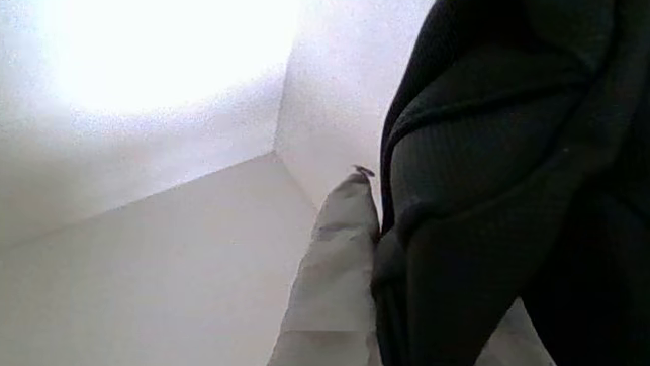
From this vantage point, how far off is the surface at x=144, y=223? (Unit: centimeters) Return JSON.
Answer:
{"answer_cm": 74.4}
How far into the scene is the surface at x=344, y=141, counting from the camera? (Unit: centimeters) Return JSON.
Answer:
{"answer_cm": 70.6}
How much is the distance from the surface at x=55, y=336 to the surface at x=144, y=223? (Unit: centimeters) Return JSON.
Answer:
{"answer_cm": 15.8}
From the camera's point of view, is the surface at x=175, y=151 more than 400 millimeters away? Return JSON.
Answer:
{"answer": true}
